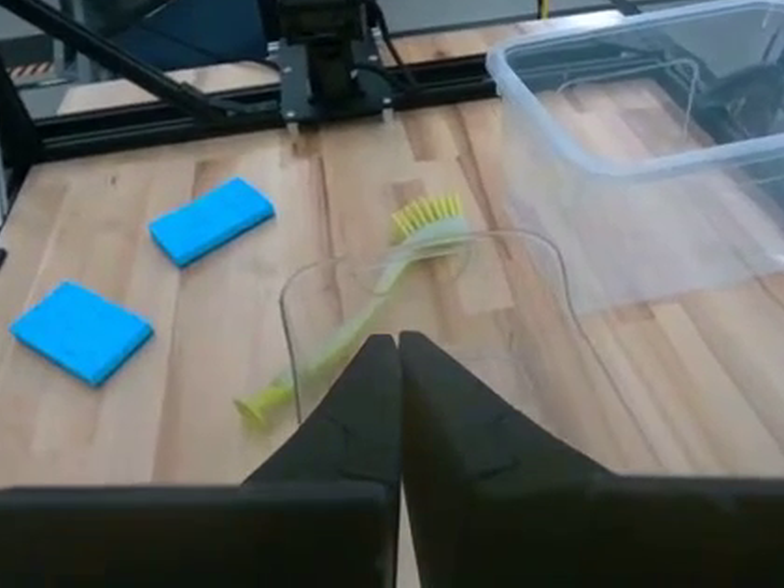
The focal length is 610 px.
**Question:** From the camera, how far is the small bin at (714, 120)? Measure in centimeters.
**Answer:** ~56.5 cm

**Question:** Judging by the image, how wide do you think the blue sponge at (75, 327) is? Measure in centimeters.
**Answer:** ~6.3 cm

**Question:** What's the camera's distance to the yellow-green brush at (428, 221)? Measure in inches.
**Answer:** ~20.1 in

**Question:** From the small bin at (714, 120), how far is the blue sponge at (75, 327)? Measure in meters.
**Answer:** ~0.601 m

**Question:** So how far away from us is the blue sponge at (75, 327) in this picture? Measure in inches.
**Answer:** ~19.0 in

